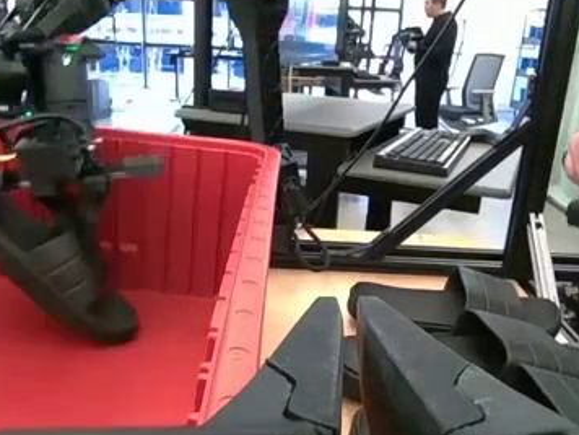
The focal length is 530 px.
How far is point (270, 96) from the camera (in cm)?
70.1
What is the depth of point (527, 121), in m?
0.720
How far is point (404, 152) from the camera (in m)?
1.171
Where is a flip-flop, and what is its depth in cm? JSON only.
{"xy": [477, 292], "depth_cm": 62.0}
